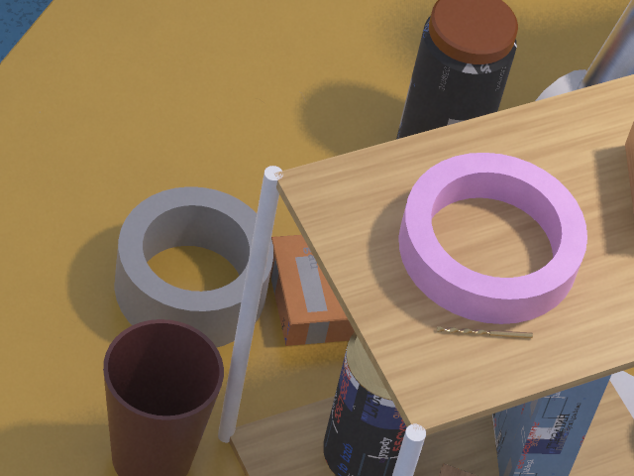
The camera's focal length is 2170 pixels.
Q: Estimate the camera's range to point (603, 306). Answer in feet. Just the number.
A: 4.1
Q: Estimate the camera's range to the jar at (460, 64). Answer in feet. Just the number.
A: 5.1
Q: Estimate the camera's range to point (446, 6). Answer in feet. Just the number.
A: 5.1
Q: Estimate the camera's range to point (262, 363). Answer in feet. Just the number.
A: 5.0
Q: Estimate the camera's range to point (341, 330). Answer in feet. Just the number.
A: 5.1
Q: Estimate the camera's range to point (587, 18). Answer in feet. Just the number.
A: 5.9
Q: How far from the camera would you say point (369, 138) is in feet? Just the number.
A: 5.5
